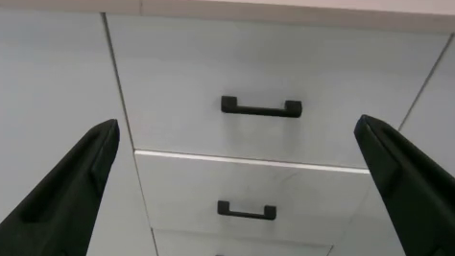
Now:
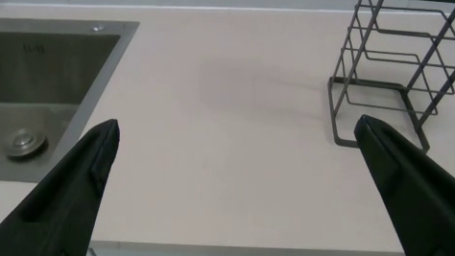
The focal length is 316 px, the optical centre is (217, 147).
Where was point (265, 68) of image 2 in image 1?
out of view
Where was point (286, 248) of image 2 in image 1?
[310, 1]
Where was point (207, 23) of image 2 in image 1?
out of view
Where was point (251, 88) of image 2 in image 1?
out of view
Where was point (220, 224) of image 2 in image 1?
out of view
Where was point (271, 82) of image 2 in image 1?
out of view
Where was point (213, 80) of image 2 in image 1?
out of view
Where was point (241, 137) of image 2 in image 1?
out of view
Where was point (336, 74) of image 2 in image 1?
out of view
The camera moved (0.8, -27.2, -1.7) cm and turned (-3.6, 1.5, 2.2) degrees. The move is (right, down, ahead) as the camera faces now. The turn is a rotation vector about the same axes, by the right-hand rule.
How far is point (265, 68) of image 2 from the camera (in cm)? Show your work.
Match in image 1: out of view, so can't triangulate
Depth by eye ≈ 55.9 cm
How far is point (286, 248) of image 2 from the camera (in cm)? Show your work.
Match in image 1: (310, 1)
Lens distortion: small
Corrected for the turn = (310, 1) rotated by (3.6, -1.5, -2.2) degrees = (298, -26)
Shift in y = -26 - 248 = -274 px
Pixels from centre = -26 - 147 = -173 px
Depth = (focal length · move down - pixels from centre · move ahead) / shift = (316 · (-27.2) - (-173) · (-1.7)) / (-274) = (-8595.2 - 294.1) / (-274) = -8889.3 / (-274) = 32.4 cm
